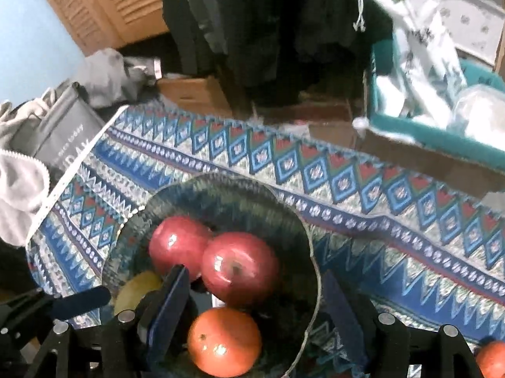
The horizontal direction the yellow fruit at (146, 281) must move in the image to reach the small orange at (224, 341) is right.
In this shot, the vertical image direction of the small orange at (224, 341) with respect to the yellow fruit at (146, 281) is down.
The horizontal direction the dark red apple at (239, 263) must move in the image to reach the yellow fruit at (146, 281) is left.
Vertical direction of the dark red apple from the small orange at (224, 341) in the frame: up
